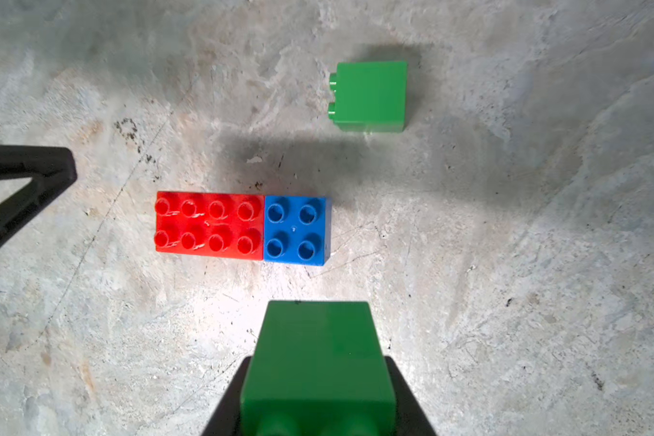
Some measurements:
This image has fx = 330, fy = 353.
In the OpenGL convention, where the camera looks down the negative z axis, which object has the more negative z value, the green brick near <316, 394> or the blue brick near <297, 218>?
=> The blue brick.
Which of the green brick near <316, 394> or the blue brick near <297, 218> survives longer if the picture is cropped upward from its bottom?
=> The blue brick.
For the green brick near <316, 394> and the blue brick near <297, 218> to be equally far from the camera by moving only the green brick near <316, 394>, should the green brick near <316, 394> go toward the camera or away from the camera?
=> Away from the camera.
